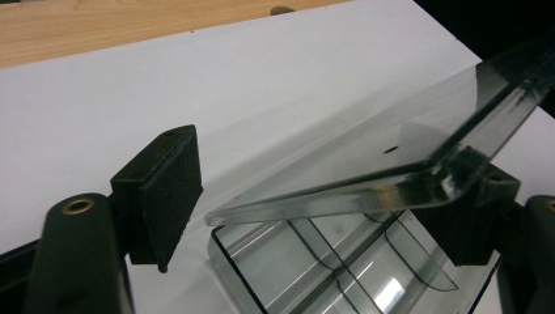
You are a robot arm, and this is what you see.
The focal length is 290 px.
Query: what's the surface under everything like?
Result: a plain white surface, with light wood beyond it
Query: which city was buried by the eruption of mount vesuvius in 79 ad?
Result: pompeii was buried by that eruption, along with nearby herculaneum.
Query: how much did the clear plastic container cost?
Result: i can't tell its price from a photo.
Query: please estimate depth for the point at column 198, row 84
Result: 25.1 cm
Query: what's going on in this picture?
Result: a black robot gripper is by the raised lid of a clear plastic box with compartments, over a white surface with some wood showing at the top.
